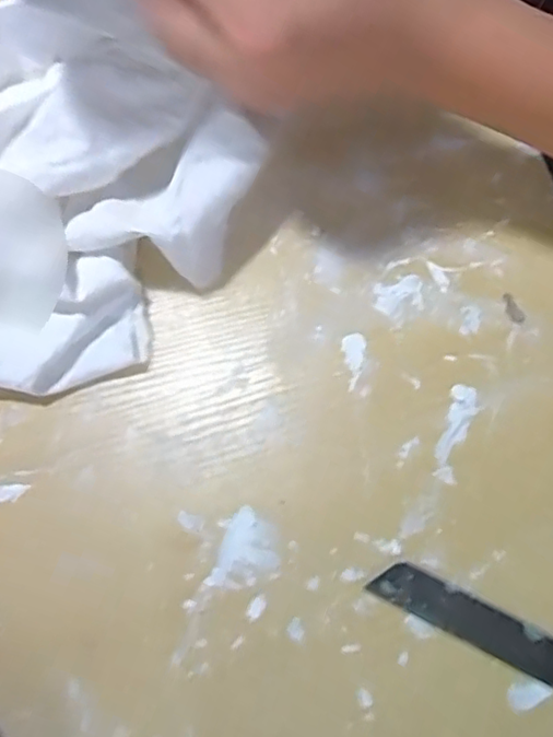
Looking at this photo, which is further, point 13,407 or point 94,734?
point 13,407

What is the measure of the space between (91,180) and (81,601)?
0.579 feet

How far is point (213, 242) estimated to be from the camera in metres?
0.30

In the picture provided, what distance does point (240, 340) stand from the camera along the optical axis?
0.975 ft

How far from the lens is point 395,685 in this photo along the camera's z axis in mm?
244

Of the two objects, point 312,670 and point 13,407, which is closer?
point 312,670

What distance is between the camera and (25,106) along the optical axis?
0.958ft

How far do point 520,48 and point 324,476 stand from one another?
0.18m

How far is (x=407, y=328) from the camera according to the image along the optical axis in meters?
0.29

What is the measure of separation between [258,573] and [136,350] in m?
0.11

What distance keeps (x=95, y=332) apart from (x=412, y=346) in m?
0.14

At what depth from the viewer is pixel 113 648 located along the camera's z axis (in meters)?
0.26

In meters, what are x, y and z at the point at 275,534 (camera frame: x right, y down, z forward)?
(0.001, 0.067, 0.268)

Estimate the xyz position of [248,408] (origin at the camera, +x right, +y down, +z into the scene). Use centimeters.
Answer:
(-1.1, 1.7, 28.7)

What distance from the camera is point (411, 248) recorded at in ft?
0.99

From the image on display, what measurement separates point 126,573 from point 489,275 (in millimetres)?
203

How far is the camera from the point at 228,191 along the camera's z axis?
0.28m

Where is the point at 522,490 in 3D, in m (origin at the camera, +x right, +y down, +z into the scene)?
(0.102, 0.050, 0.261)

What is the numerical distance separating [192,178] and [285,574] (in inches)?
6.82

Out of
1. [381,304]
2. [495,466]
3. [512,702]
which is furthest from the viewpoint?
[381,304]

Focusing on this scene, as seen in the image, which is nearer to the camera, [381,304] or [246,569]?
[246,569]

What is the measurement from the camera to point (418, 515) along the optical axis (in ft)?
0.86

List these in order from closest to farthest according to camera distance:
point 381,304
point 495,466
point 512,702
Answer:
point 512,702
point 495,466
point 381,304
